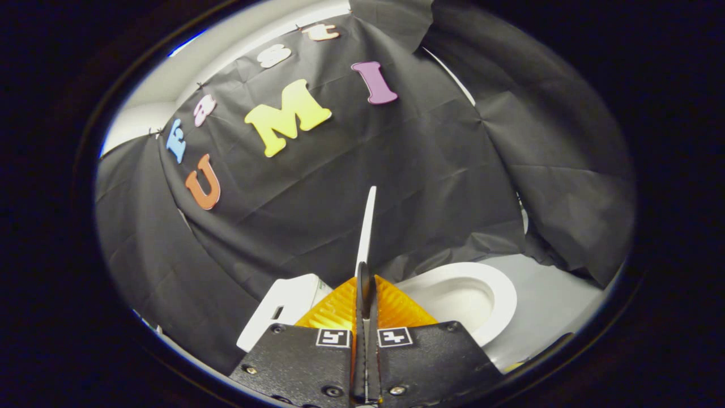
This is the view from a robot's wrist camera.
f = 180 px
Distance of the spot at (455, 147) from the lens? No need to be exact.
82cm
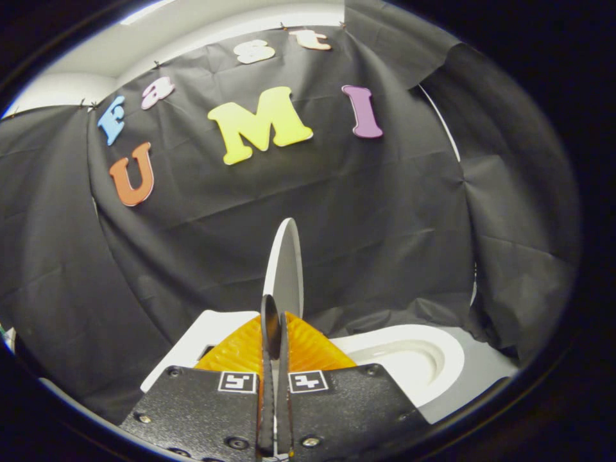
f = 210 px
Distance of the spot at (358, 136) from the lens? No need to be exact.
81cm
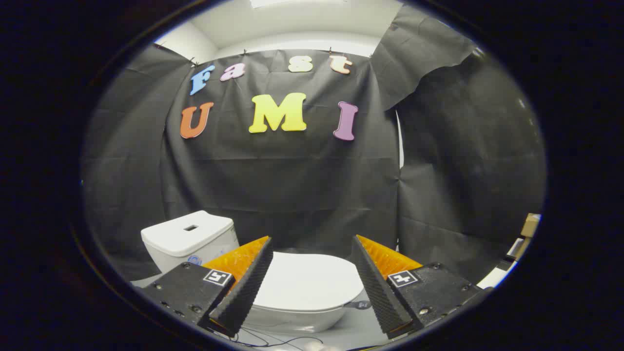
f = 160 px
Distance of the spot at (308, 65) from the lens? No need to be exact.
93cm
